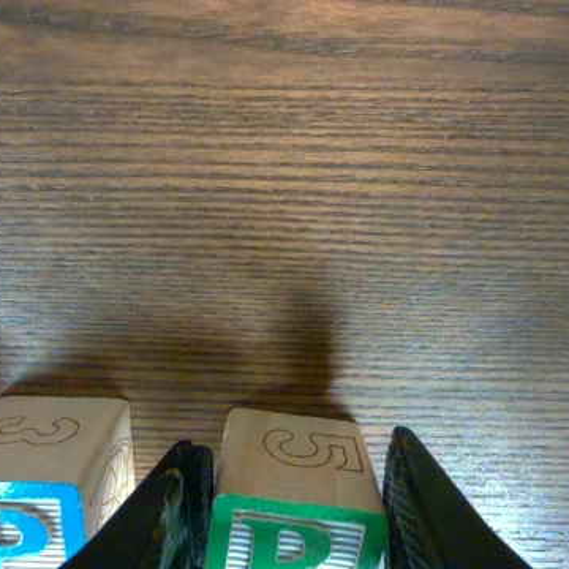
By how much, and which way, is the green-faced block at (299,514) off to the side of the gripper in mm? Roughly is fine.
4 millimetres right

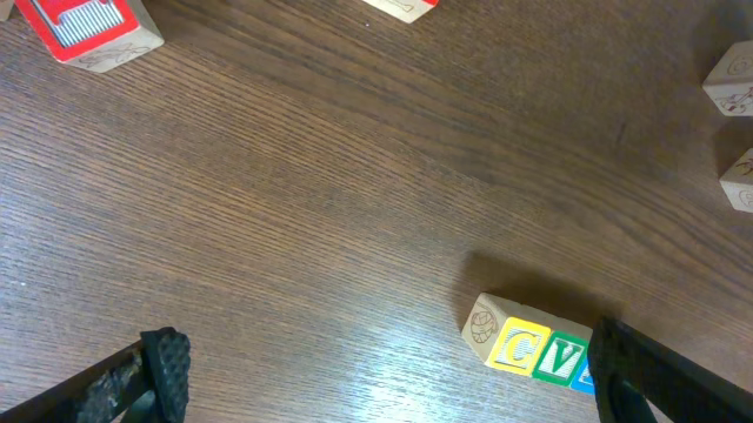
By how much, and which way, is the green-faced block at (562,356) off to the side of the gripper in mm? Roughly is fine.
103 millimetres right

